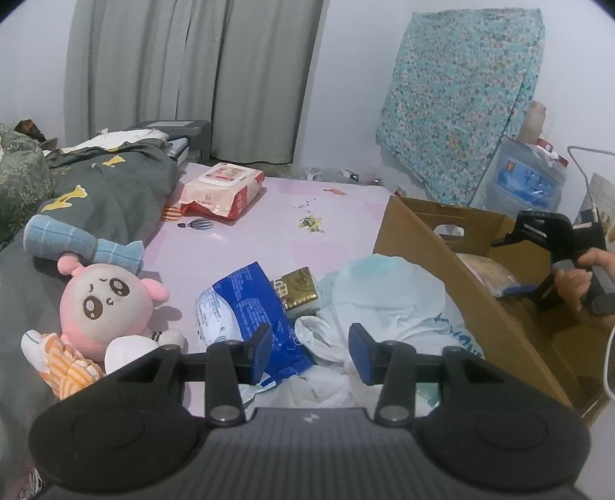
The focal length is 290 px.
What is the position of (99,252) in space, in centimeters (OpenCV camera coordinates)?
(-22.2, -1.0, 23.9)

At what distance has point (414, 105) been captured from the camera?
1579mm

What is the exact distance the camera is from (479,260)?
1.589ft

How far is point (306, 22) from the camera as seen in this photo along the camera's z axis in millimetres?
1701

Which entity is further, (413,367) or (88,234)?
(88,234)

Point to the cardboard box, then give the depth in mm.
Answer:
(454, 269), 277 mm

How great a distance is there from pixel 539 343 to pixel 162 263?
0.595 metres

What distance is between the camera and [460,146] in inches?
48.83

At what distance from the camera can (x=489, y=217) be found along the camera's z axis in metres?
0.470

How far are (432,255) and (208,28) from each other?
2.465 m

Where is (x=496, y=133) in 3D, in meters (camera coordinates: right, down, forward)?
(0.833, -0.581, 0.997)

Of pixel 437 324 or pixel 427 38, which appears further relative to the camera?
pixel 427 38

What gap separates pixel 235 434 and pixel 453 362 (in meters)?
0.069

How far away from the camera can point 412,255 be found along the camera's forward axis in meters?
0.353

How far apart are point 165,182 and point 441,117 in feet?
4.914

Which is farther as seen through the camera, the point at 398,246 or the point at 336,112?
the point at 336,112

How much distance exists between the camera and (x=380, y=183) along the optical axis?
202.1 centimetres

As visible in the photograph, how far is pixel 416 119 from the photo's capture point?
1.576m
